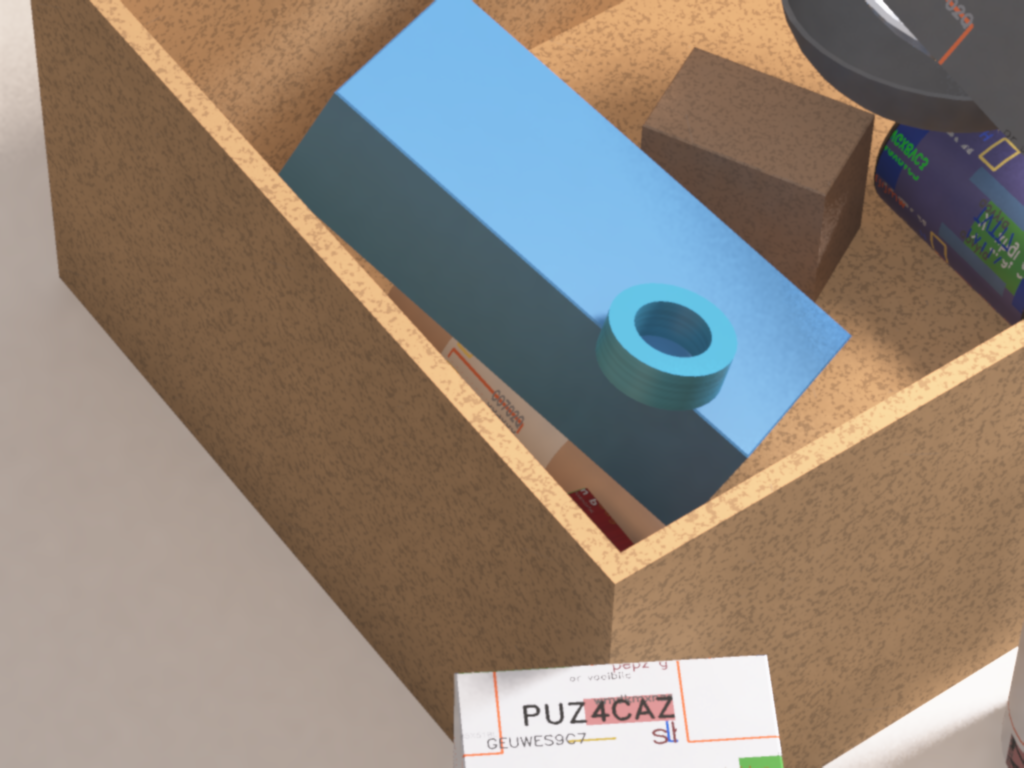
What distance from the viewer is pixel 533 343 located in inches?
64.99

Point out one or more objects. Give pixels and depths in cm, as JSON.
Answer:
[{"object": "box", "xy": [766, 162], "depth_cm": 176.5}]

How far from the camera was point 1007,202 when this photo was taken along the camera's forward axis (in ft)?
5.787

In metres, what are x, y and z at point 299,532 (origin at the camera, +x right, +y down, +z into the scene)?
(-0.089, 0.062, 1.708)

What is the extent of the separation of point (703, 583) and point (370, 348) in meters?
0.159

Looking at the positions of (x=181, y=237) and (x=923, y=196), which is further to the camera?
(x=923, y=196)

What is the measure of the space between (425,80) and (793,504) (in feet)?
0.887

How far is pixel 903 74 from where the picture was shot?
1.793m

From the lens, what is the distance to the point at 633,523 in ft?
5.506

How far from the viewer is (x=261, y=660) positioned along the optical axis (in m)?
1.693

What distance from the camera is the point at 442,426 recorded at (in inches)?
59.77

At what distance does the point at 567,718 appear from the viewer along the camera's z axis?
4.800 ft

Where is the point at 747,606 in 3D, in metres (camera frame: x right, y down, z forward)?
(0.088, 0.083, 1.526)

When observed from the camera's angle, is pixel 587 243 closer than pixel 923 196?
Yes

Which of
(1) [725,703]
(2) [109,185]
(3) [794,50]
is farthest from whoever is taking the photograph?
(3) [794,50]

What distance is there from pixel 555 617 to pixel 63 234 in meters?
0.380

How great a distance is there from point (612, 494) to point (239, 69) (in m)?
0.264

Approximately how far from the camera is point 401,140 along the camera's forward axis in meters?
1.632
